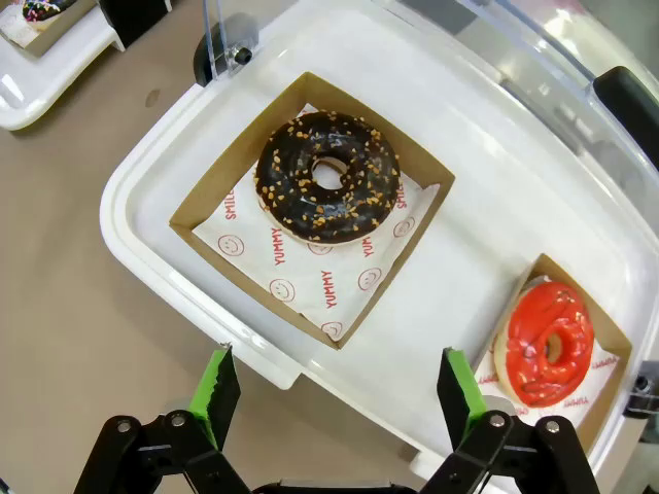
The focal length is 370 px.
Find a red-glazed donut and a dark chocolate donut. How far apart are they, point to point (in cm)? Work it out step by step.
Red-glazed donut: pixel (543, 349), depth ≈ 22.9 cm
Dark chocolate donut: pixel (319, 215), depth ≈ 21.9 cm
Difference in the image plane ≈ 18.0 cm
Depth difference = 22.9 − 21.9 = 1.0 cm
Straight-line distance = √(difference in the image plane² + depth difference²) = √(18.0² + 1.0²) = 18.0 cm
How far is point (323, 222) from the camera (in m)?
0.220
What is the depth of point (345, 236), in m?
0.226
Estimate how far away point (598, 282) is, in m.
0.285
